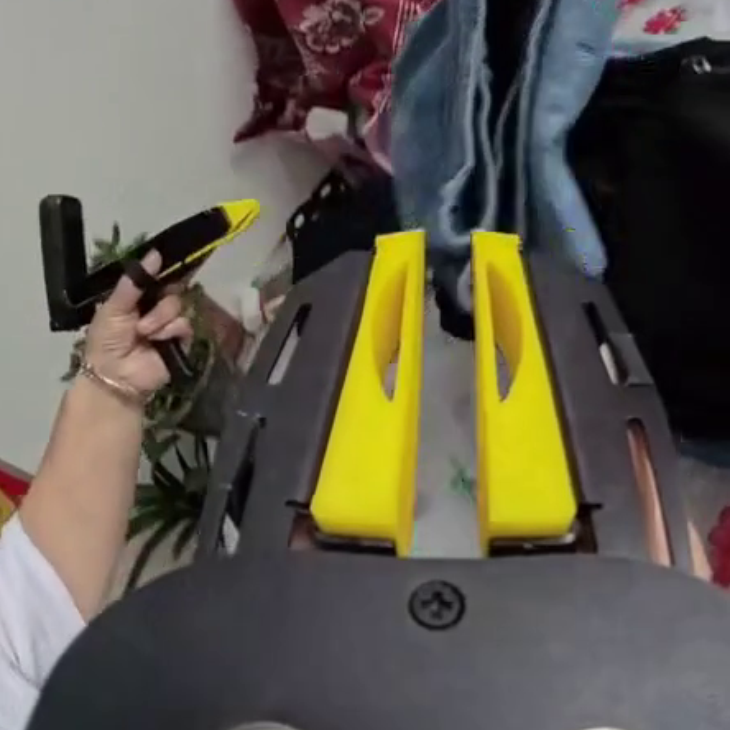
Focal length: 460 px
Pixel <181, 198> sits 99.7 centimetres from the camera.
Pixel <138, 18> lies at roughly 77.2 centimetres from the camera.
Of pixel <316, 475> and pixel <222, 173>, the one sitting further away is pixel <222, 173>.
Pixel <235, 120> has a depth from the camera of 97.0 centimetres.
Checking pixel <135, 30> against pixel <300, 448>, the farther from the camera turns out to be pixel <135, 30>.
